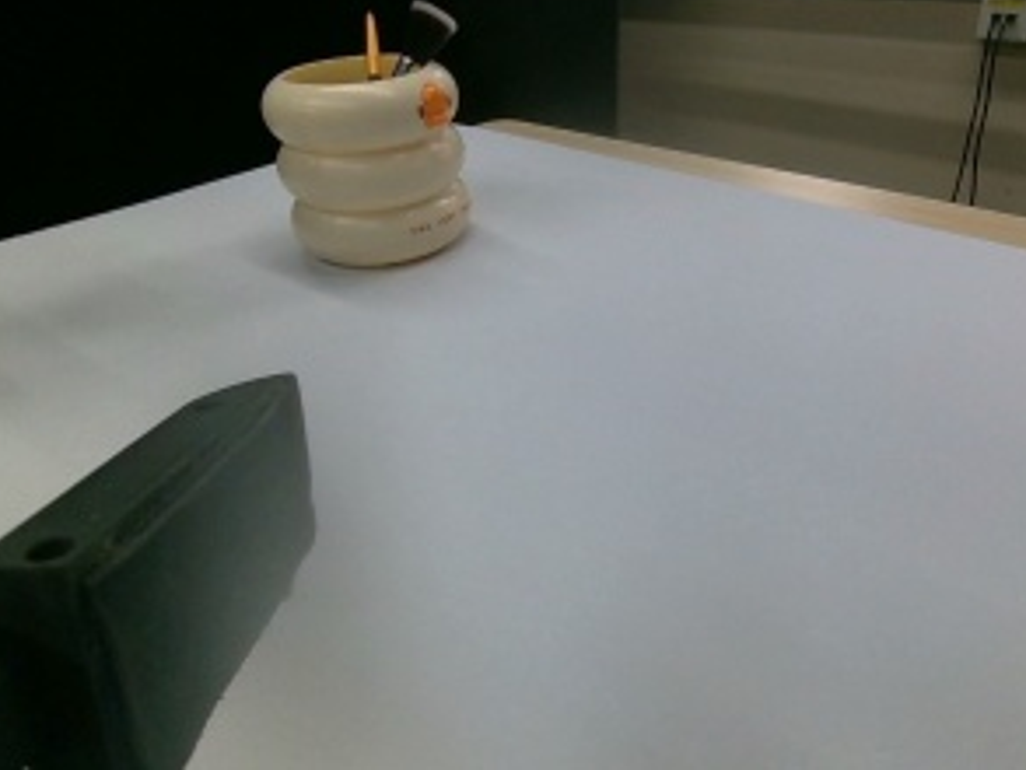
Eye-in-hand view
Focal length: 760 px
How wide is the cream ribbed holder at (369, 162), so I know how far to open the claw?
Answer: Approximately 9.8 centimeters.
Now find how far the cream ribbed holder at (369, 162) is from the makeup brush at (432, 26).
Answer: 9.1 centimeters
